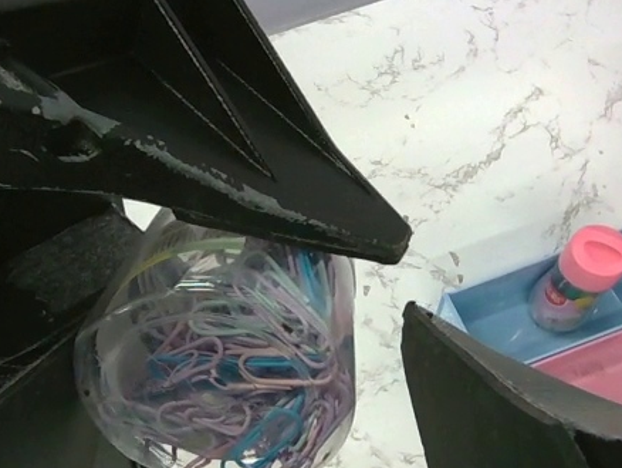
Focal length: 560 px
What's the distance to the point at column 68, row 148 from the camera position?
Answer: 9.1 centimeters
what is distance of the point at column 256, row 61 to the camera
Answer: 13.5 centimeters
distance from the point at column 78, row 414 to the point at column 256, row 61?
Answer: 9.0 centimeters
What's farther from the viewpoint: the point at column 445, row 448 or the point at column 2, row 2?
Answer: The point at column 445, row 448
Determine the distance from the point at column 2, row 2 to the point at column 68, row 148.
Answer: 2.6 centimeters
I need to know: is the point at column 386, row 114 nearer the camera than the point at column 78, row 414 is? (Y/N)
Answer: N
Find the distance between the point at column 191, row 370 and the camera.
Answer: 11.2 centimeters
